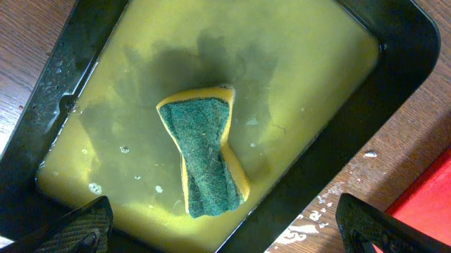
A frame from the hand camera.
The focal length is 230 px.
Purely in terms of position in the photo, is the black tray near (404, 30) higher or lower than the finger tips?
Higher.
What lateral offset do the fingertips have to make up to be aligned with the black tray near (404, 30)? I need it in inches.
Right 4.5 in.
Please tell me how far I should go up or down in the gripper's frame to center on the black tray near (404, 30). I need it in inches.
Up 2.5 in.
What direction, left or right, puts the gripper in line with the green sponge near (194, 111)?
Left.
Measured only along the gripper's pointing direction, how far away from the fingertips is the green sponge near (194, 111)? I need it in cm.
6.5 cm.
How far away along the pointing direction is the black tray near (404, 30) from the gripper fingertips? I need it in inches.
3.3 in.
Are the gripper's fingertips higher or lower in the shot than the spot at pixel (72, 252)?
Higher.
